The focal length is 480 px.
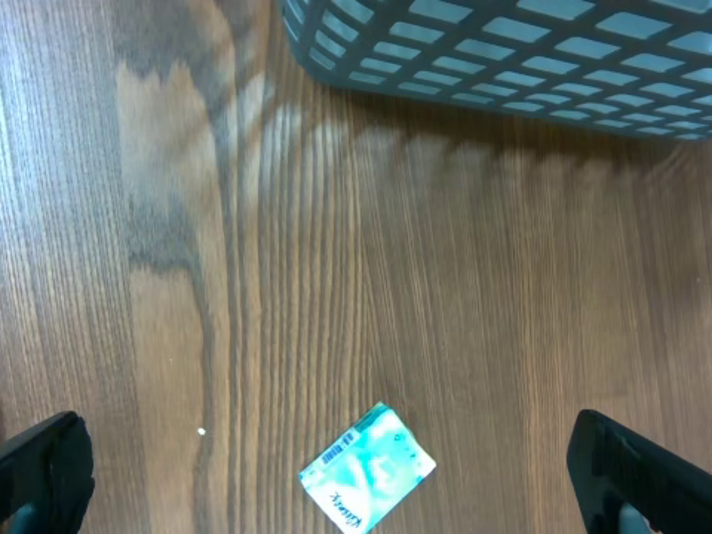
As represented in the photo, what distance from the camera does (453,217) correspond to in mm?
357

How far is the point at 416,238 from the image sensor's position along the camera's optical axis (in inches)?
13.69

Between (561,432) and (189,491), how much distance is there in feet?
0.92

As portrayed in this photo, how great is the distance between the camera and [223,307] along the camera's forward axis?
1.002 ft

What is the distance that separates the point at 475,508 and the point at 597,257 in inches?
8.56

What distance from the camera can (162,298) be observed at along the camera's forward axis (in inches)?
11.57

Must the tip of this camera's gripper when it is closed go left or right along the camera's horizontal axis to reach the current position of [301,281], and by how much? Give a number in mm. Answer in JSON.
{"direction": "left", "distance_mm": 31}

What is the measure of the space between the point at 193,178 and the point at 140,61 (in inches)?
3.11

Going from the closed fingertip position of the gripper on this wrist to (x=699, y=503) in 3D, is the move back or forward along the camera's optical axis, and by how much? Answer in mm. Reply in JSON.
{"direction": "back", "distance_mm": 30}

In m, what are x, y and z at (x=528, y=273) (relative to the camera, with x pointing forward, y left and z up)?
(0.377, -0.132, -0.005)

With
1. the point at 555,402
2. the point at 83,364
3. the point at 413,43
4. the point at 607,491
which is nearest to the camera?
the point at 607,491

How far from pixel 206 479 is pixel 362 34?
0.27m

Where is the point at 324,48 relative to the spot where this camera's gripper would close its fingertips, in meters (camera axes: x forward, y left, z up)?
(0.160, 0.011, 0.150)

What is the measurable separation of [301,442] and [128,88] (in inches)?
9.96

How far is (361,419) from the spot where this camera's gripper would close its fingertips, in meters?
0.25

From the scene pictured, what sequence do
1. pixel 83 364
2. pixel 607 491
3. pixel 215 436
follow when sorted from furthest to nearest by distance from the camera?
pixel 215 436
pixel 83 364
pixel 607 491

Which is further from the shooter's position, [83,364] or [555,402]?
[555,402]

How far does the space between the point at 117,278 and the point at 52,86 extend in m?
0.12

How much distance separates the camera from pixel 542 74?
0.822 ft

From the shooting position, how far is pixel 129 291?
0.945 ft

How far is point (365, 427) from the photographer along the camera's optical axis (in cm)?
31.2

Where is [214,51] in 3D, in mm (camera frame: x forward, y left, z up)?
(306, 92, 140)

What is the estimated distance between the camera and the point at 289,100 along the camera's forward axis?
1.053 ft

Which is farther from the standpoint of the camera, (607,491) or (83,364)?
(83,364)

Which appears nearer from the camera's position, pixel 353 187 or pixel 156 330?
pixel 156 330

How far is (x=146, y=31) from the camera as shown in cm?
29.3

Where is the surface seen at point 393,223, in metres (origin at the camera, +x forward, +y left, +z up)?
(0.343, -0.026, 0.031)
